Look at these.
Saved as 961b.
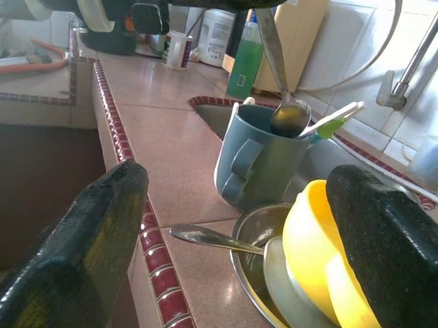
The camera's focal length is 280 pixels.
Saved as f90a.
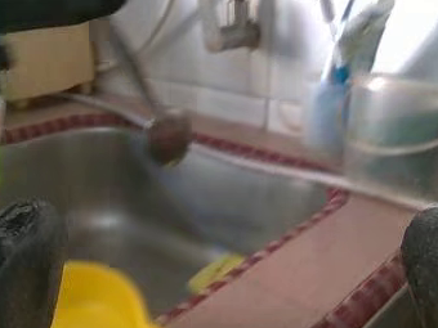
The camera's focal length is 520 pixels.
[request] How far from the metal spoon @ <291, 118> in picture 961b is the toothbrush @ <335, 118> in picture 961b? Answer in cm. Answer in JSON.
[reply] {"value_cm": 4.1}
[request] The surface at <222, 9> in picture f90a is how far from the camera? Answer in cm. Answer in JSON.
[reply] {"value_cm": 59.7}
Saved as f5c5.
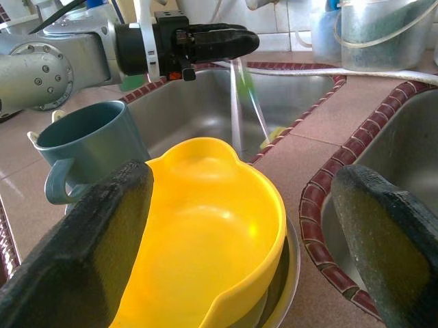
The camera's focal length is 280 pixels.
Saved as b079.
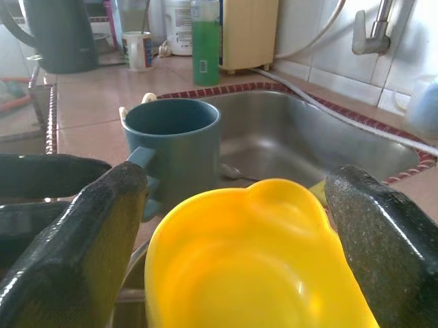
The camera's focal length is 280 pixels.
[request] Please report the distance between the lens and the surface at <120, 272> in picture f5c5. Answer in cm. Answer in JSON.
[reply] {"value_cm": 7.3}
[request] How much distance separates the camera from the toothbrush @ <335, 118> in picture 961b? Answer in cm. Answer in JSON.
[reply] {"value_cm": 25.3}
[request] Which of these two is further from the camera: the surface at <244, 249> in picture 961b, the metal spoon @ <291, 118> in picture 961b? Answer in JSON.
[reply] {"value": "metal spoon @ <291, 118> in picture 961b"}
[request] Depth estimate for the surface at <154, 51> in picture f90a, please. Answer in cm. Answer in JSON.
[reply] {"value_cm": 73.6}
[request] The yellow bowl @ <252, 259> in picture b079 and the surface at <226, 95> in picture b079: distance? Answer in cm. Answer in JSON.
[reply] {"value_cm": 50.3}
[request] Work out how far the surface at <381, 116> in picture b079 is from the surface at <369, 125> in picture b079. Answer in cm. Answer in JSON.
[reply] {"value_cm": 6.2}
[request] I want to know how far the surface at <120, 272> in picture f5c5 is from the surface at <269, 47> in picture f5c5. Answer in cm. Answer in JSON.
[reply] {"value_cm": 61.8}
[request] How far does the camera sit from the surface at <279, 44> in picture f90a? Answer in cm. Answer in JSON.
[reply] {"value_cm": 60.4}
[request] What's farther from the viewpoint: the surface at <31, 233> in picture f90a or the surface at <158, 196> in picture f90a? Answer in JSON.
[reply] {"value": "surface at <158, 196> in picture f90a"}
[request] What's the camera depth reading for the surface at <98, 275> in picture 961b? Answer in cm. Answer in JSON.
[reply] {"value_cm": 6.0}
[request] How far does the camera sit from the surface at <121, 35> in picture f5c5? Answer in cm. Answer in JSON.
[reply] {"value_cm": 24.6}
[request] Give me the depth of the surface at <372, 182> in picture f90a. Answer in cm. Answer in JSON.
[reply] {"value_cm": 43.6}
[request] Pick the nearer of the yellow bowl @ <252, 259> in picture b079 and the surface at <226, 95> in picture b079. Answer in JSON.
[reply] {"value": "yellow bowl @ <252, 259> in picture b079"}
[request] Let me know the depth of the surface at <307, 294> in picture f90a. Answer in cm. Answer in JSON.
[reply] {"value_cm": 32.1}
